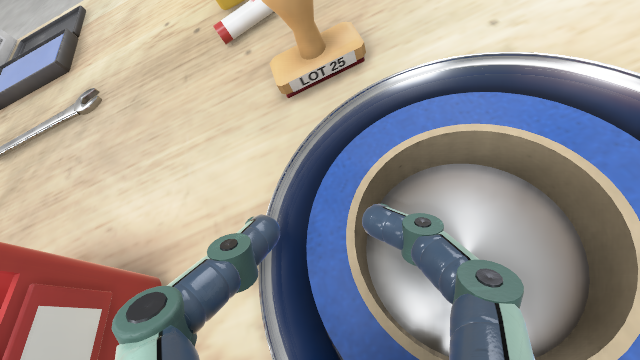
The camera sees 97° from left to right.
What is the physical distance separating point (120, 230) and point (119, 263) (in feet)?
0.078

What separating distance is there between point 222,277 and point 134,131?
0.225 meters

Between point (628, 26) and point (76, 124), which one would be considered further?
point (76, 124)

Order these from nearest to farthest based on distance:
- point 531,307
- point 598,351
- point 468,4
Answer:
point 598,351
point 531,307
point 468,4

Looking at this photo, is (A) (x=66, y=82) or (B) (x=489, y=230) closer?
(B) (x=489, y=230)

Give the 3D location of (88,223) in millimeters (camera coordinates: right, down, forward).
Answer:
(-167, 31, 205)

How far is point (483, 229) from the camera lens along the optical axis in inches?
4.46

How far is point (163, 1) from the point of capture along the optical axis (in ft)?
1.104

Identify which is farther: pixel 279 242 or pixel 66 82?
pixel 66 82

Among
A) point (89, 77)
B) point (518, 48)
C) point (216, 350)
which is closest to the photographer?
point (216, 350)

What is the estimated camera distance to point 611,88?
97 millimetres

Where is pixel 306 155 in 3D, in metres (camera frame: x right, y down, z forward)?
(-0.006, -0.011, 0.122)

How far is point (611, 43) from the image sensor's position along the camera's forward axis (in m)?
0.143

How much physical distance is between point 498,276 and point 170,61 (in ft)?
1.010

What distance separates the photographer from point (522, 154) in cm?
10.4

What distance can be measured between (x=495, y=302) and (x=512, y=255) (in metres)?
0.068

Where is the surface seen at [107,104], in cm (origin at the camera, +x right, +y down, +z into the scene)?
(-20.3, -7.2, 27.1)

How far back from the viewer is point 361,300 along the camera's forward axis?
0.090 meters

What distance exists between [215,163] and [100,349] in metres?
0.112

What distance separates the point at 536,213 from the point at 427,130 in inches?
2.09

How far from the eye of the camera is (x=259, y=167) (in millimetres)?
179

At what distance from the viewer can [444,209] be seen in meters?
0.121

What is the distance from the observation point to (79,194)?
223 mm
